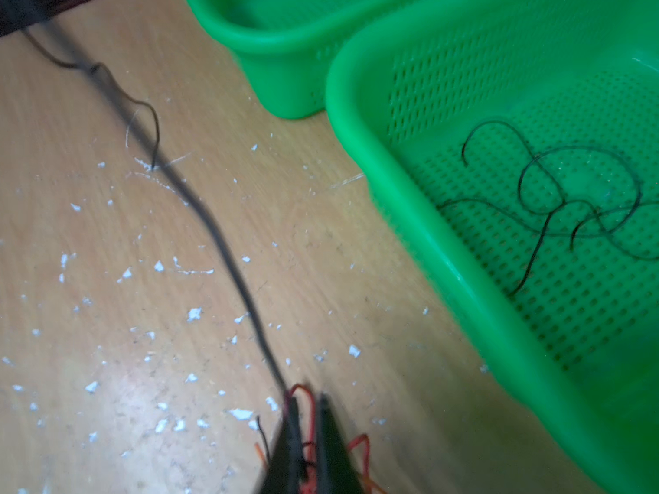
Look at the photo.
<question>Please report the distance between the lens and the counter located at (37, 258). In centimetres, please.</question>
<answer>The counter located at (37, 258) sits about 22.3 centimetres away.</answer>
<question>How far from the counter located at (37, 258) is the spot at (287, 125) in centimetres?</question>
<answer>Best guess: 24.4 centimetres.</answer>
<question>How far back from the lens is the spot at (287, 125) in centimetres?</question>
<answer>Close to 28.3 centimetres.</answer>
<question>How far is it from the spot at (340, 389) over to the spot at (363, 450) in centimetres?</question>
<answer>Looks like 3.3 centimetres.</answer>
<question>Report the depth value at the spot at (340, 389). In centimetres, please.</question>
<answer>19.1 centimetres or so.</answer>
